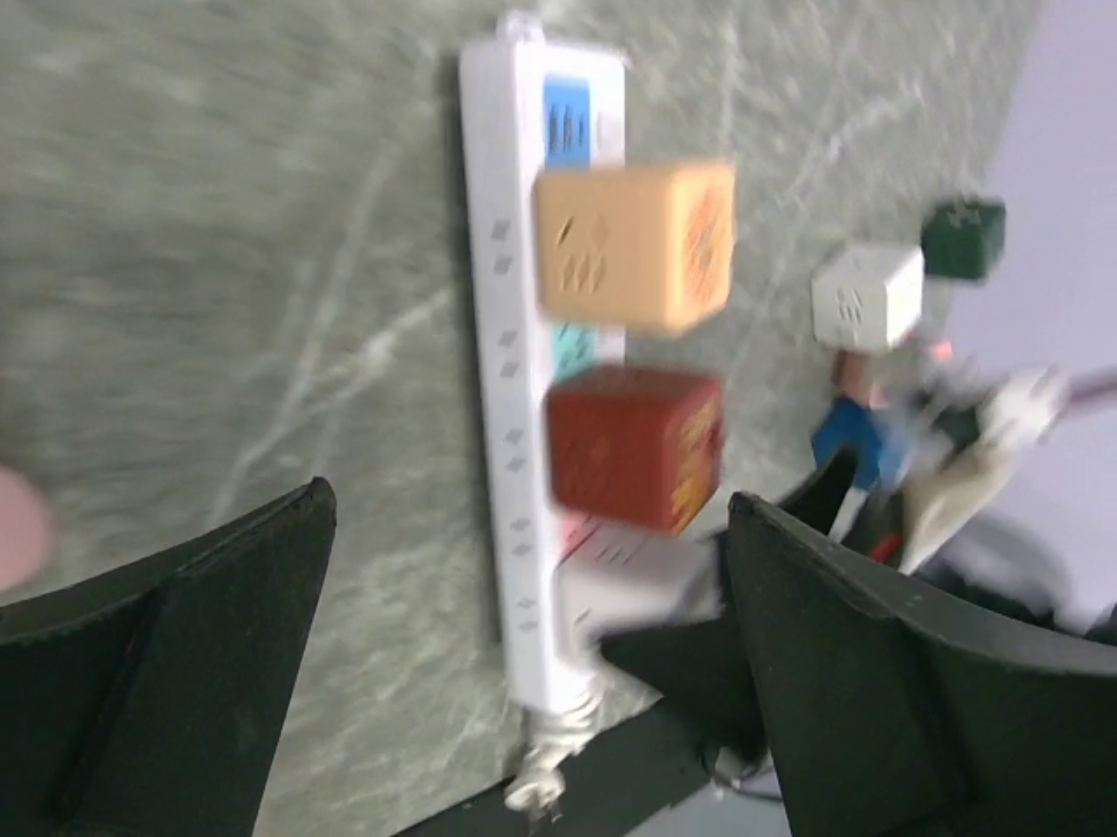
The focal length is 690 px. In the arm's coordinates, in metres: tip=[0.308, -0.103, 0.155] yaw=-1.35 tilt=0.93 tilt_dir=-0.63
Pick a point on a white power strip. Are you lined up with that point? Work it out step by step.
White power strip: pixel (541, 100)
Spot straight below the gripper: (261, 379)
Error right in the image ≈ 0.095 m
Error up in the image ≈ 0.098 m
Image right, in the arm's axes = (cos(yaw), sin(yaw)) = (cos(-1.35), sin(-1.35)) = (0.219, -0.976)
Image up, in the arm's axes = (-sin(yaw), cos(yaw)) = (0.976, 0.219)
Move = error right × image right + error up × image up = 0.095 × (0.219, -0.976) + 0.098 × (0.976, 0.219) = (0.116, -0.071) m
Target = tip + move = (0.308, -0.103) + (0.116, -0.071) = (0.424, -0.174) m
Length of the move = √(0.116² + (-0.071)²) = 0.136 m
Lined up (within 0.02 m)? 0.136 ≥ 0.02, so no
